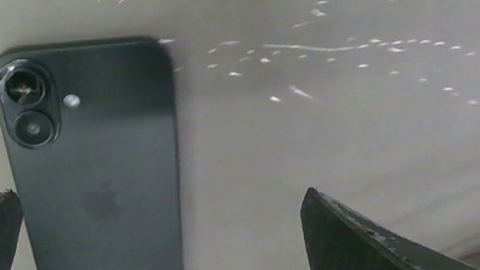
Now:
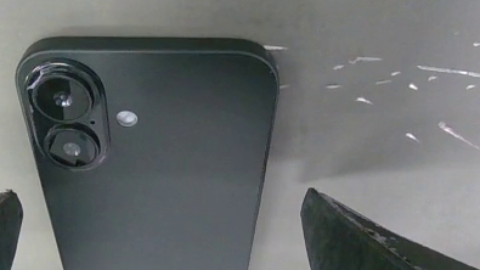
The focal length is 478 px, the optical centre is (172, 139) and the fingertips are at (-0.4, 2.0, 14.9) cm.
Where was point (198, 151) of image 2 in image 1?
[126, 123]
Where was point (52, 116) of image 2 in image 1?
[18, 102]
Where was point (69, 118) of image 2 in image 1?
[30, 103]
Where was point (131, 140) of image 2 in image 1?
[76, 118]
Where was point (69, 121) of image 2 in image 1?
[31, 105]
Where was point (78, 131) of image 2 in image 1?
[37, 113]
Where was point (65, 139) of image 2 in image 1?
[28, 120]
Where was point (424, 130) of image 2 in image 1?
[282, 92]
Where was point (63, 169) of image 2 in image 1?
[28, 149]
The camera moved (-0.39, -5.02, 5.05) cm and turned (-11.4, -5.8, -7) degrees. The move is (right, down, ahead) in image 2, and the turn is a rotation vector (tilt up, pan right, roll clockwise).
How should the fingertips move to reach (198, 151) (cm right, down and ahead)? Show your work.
Match in image 1: (126, 123)
Lens distortion: small
Without the rotation = (126, 123) rotated by (11.4, 5.8, 7) degrees = (182, 24)
Disparity in y = 24 - 151 = -127 px
Pixels from centre = 24 - 139 = -115 px
Depth = (focal length * move down - pixels from centre * move ahead) / disparity = (478 * (-5.02) - (-115) * 5.05) / (-127) = (-2399.56 - (-580.75)) / (-127) = -1818.81 / (-127) = 14.3 cm
Right of the camera = (x - centre x) * depth / focal length = (198 - 172) * 14.3 / 478 = 0.8 cm
Down from the camera = (y - centre y) * depth / focal length = (151 - 139) * 14.3 / 478 = 0.4 cm
From the fingertips = (right, down, depth) - fingertips = (0.8, 0.4, 14.3) - (-0.4, 2.0, 14.9) = (1.2, -1.6, -0.6) cm
Would the fingertips close on that exact spot? maybe
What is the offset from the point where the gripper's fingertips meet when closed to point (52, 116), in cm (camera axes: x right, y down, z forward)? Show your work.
Match in image 1: (18, 102)
Lens distortion: small
Without the rotation = (18, 102) rotated by (11.4, 5.8, 7) degrees = (77, -10)
Disparity in y = -10 - 116 = -126 px
Pixels from centre = -10 - 139 = -149 px
Depth = (focal length * move down - pixels from centre * move ahead) / disparity = (478 * (-5.02) - (-149) * 5.05) / (-126) = (-2399.56 - (-752.45)) / (-126) = -1647.11 / (-126) = 13.1 cm
Right of the camera = (x - centre x) * depth / focal length = (52 - 172) * 13.1 / 478 = -3.3 cm
Down from the camera = (y - centre y) * depth / focal length = (116 - 139) * 13.1 / 478 = -0.6 cm
From the fingertips = (right, down, depth) - fingertips = (-3.3, -0.6, 13.1) - (-0.4, 2.0, 14.9) = (-2.9, -2.6, -1.8) cm
Would the fingertips close on that exact spot? no
